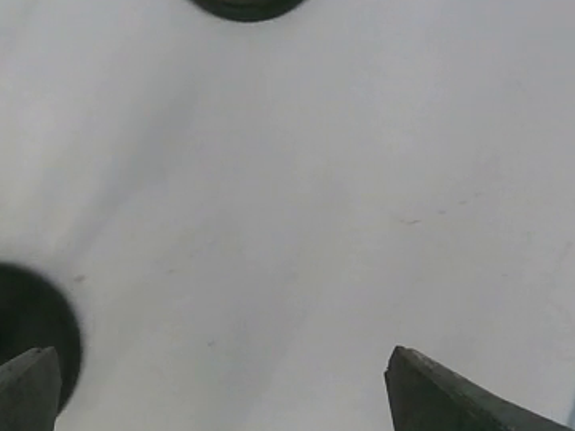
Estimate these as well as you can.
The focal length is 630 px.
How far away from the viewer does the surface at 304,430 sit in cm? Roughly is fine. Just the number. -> 37
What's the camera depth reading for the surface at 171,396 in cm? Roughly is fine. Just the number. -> 37
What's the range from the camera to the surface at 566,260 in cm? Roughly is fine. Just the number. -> 41
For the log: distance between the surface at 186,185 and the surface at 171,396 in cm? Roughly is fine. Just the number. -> 13
